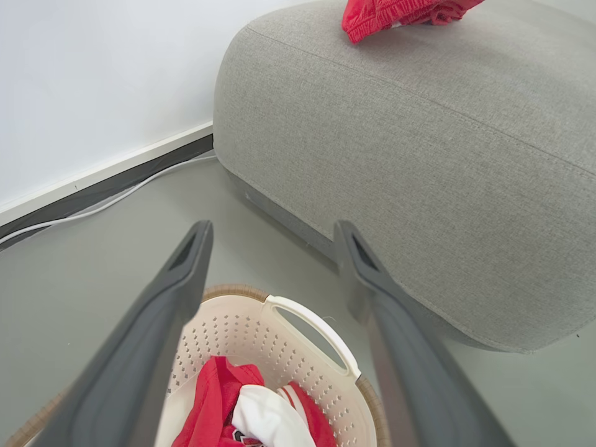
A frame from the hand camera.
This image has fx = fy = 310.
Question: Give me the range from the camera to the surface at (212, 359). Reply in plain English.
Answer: The range from the camera to the surface at (212, 359) is 322 mm.

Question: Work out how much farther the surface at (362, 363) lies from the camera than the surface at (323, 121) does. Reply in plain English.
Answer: Along the optical axis, the surface at (362, 363) is offset behind the surface at (323, 121) by 74 mm.

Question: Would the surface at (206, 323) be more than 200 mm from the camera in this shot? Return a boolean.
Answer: true

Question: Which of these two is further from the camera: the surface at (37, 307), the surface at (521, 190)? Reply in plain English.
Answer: For the surface at (37, 307) versus the surface at (521, 190), the deeper object is the surface at (37, 307).

